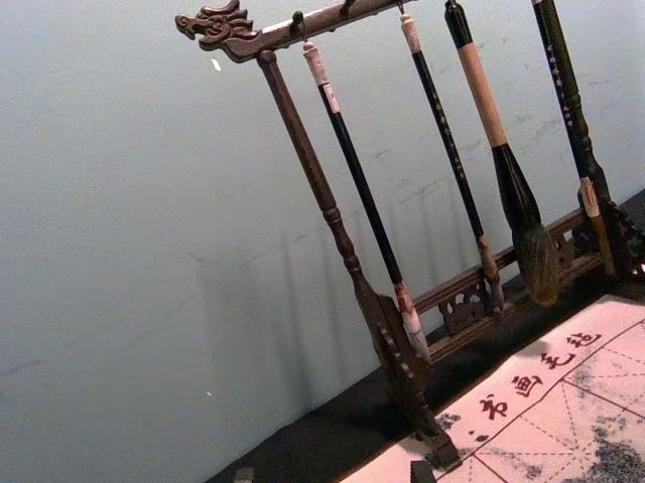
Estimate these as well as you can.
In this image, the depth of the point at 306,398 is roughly 0.402m.
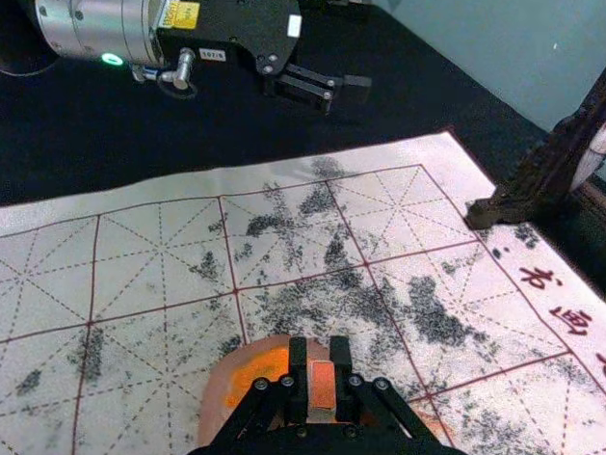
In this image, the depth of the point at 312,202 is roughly 0.330m.
